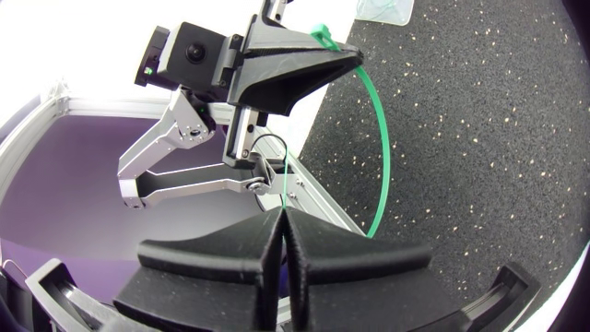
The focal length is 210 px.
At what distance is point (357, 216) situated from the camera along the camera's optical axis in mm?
361

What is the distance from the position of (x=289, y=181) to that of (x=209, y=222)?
1158 mm

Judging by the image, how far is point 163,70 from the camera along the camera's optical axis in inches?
4.92

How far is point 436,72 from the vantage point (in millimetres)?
238

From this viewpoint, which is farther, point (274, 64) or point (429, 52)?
point (429, 52)

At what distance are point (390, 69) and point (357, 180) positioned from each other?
0.208 metres

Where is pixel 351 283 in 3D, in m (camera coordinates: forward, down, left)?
(0.038, 0.028, -0.014)

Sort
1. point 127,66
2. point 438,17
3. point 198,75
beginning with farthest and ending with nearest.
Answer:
point 127,66, point 438,17, point 198,75

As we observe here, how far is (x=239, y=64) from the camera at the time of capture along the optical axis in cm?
14.7

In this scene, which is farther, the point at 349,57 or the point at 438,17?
the point at 438,17

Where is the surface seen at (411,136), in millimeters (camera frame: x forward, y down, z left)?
(281, -30, -193)

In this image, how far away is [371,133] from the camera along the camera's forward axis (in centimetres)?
34.6

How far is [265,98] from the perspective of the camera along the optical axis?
0.481ft

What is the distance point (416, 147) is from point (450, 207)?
0.350 feet

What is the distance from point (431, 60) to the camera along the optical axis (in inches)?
9.50

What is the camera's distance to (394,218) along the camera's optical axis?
0.979 ft

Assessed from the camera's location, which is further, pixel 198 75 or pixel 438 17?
pixel 438 17

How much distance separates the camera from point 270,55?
0.120 metres

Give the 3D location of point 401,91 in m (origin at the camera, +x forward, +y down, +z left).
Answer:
(0.293, -0.104, -0.187)

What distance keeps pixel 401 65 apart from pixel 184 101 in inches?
12.83

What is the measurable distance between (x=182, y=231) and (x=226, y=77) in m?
1.395

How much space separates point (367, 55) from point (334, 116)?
0.144m

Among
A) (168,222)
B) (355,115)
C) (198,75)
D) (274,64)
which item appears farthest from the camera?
(168,222)
